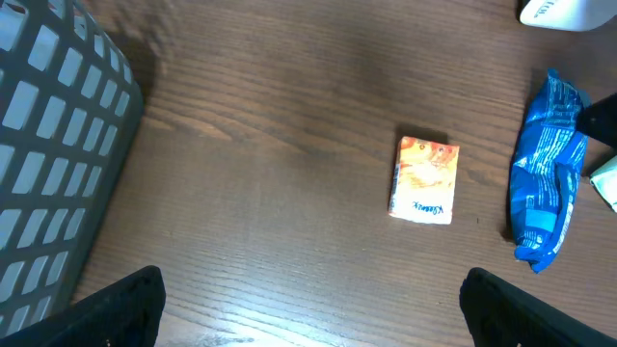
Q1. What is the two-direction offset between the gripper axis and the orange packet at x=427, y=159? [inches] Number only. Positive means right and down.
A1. [4.2, 1.6]

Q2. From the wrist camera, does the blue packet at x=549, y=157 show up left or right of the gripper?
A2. right

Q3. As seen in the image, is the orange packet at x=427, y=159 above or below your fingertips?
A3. above

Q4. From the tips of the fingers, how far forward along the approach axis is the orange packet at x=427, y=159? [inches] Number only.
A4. 7.6

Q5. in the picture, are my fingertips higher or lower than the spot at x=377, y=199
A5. lower

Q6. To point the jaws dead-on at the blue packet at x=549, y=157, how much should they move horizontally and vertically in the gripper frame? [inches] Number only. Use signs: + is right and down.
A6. [9.1, 1.8]

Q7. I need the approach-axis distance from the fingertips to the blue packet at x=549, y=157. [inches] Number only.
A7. 8.1

